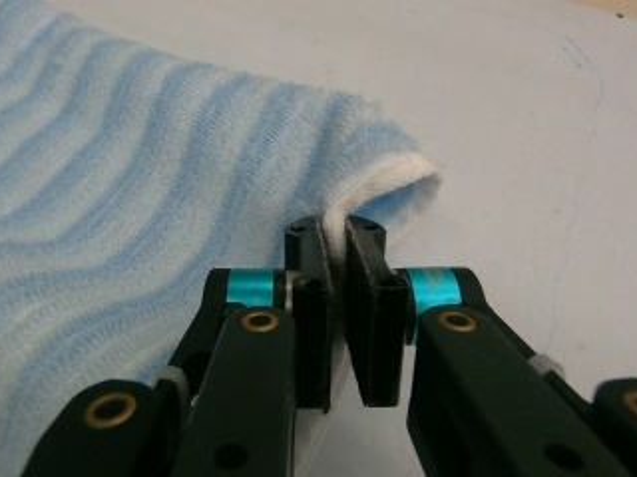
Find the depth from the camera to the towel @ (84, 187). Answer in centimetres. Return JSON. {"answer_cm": 14.5}
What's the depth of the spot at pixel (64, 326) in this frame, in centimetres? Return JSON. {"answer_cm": 9.8}
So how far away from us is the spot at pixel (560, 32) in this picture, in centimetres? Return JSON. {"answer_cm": 19.8}
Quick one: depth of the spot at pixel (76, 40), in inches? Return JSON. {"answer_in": 7.0}
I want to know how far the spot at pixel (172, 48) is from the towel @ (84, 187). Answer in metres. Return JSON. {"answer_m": 0.078}
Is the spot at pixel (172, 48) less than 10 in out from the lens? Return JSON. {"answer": true}
